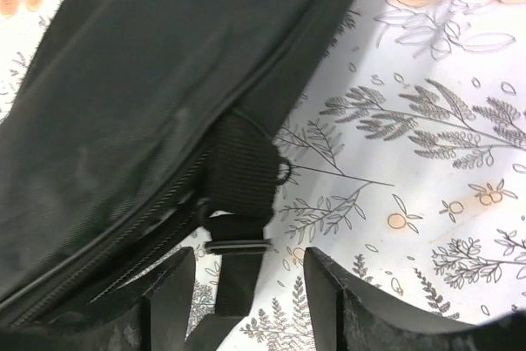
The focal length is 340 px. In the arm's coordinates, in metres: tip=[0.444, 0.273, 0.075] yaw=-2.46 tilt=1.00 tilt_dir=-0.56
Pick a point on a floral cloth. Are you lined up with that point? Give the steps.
Floral cloth: pixel (402, 137)
Spot straight below the gripper: (292, 249)
Error right in the picture ≈ 0.061 m
Error up in the picture ≈ 0.058 m
Picture right, in the arm's axes = (cos(yaw), sin(yaw)) = (cos(-2.46), sin(-2.46)) = (-0.777, -0.630)
Picture up, in the arm's axes = (-sin(yaw), cos(yaw)) = (0.630, -0.777)
Move = error right × picture right + error up × picture up = 0.061 × (-0.777, -0.630) + 0.058 × (0.630, -0.777) = (-0.011, -0.083) m
New position = tip + move = (0.444, 0.273) + (-0.011, -0.083) = (0.433, 0.190) m
Length of the move = √((-0.011)² + (-0.083)²) = 0.084 m
Lined up (within 0.02 m)? 0.084 ≥ 0.02, so no
